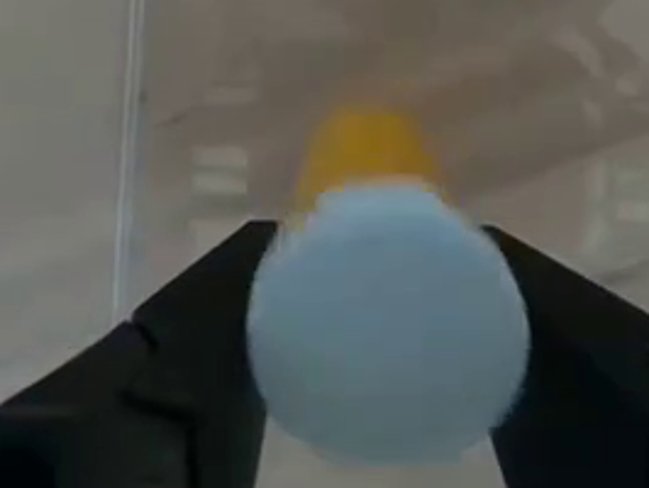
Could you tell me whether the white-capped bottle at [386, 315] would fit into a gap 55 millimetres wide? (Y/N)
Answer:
Y
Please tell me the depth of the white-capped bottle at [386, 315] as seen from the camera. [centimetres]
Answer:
7.5
